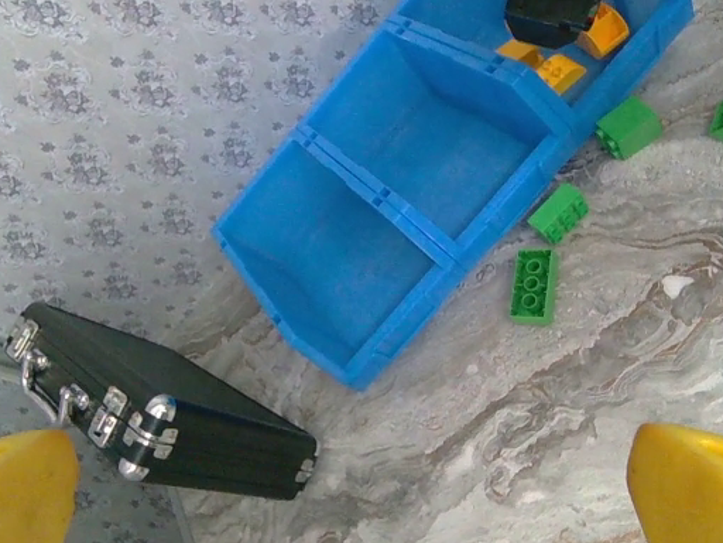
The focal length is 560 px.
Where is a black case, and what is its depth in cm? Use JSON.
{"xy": [170, 422], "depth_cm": 40.7}
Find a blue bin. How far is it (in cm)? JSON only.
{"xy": [437, 139], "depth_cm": 63.3}
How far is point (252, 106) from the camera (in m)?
0.66
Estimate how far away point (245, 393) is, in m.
0.65
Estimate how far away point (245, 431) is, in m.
0.47
